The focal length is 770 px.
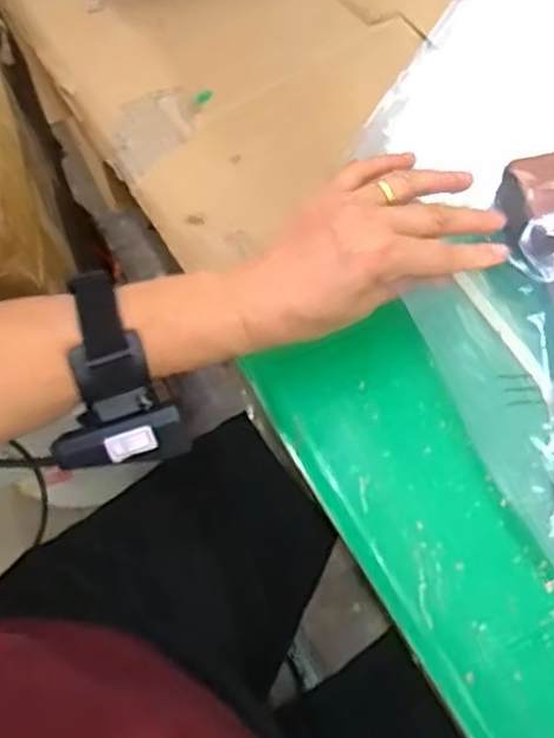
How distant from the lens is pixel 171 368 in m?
0.417

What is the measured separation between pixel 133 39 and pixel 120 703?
0.481 metres

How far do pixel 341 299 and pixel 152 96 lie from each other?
0.868 ft

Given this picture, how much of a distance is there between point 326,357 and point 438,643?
17.3 cm

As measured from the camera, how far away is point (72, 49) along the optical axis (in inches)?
23.95

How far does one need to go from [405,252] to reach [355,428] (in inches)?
4.58

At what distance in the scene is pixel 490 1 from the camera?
1.828ft

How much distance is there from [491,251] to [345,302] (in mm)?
97

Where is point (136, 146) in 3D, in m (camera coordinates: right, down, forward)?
(-0.102, -0.167, 0.562)

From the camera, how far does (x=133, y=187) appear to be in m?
0.545

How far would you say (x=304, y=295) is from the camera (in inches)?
16.32

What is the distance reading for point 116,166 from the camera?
1.839ft

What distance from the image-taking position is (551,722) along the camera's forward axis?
40.5 centimetres

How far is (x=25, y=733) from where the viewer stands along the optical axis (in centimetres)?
27.7

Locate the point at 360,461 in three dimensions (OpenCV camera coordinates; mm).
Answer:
(52, 53, 464)

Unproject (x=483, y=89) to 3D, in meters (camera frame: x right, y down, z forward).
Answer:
(0.153, -0.208, 0.535)

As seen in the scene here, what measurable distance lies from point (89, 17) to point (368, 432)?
413 mm

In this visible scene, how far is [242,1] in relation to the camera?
23.64 inches
